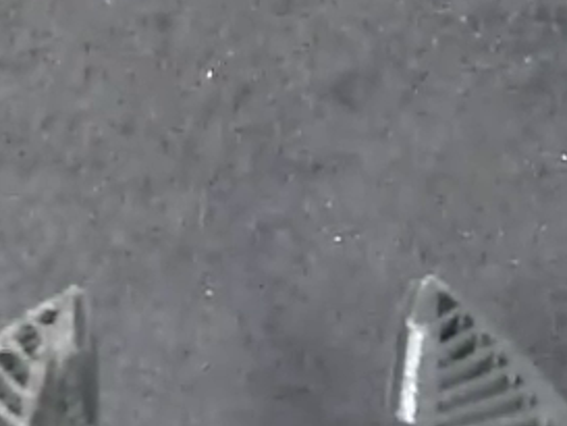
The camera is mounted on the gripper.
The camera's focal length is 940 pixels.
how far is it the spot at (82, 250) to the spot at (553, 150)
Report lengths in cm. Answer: 8.5 centimetres
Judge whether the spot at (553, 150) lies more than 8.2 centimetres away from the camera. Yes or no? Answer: yes
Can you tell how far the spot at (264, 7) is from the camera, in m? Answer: 0.175 metres
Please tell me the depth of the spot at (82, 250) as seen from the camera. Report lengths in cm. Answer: 16.4 centimetres
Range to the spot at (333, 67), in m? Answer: 0.174 metres
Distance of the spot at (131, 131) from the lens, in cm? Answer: 16.9 centimetres
